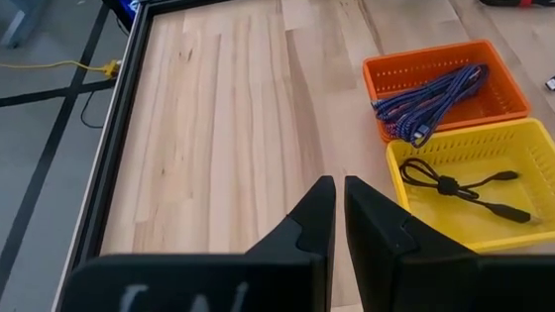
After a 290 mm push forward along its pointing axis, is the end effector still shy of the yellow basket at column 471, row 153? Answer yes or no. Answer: No
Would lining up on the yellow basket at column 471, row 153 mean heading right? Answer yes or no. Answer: Yes
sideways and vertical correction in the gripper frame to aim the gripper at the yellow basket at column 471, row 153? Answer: Right: 162 mm, down: 80 mm
